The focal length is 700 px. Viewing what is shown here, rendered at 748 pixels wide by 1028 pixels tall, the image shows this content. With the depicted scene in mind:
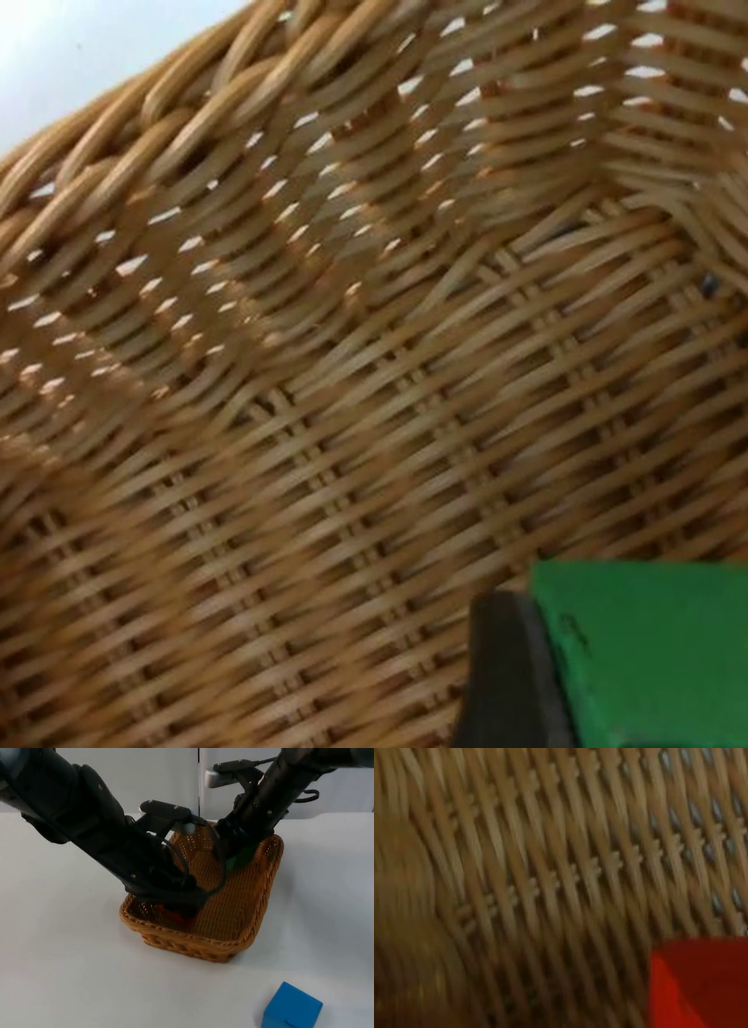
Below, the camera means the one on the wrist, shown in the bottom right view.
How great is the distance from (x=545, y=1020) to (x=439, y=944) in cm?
3.0

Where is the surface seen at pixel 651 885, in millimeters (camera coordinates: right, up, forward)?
(22, 1, 170)

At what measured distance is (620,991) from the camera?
0.163 m

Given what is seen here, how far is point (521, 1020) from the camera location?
159 millimetres

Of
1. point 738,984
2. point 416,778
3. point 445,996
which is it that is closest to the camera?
point 738,984

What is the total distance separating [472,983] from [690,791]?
0.235 feet

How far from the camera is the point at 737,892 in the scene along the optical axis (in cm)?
17.2

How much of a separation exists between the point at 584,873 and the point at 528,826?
18mm

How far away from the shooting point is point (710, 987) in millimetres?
102

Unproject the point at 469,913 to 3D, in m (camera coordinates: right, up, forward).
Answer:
(-0.021, -0.006, 0.162)

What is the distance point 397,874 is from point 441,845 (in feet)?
0.069

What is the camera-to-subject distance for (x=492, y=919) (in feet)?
0.534

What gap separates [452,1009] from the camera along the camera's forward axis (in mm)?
148

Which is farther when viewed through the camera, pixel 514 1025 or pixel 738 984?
pixel 514 1025

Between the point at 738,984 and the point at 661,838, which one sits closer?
the point at 738,984

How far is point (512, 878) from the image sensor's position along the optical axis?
0.546ft

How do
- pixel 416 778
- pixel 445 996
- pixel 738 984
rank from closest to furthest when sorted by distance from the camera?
pixel 738 984 < pixel 445 996 < pixel 416 778

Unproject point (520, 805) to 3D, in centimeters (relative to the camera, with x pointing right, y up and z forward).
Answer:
(-1.0, 2.0, 17.1)

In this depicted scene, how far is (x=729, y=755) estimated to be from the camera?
0.179 m

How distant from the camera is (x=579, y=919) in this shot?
0.542 feet

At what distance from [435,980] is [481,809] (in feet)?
0.148

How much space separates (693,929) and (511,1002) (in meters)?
0.047
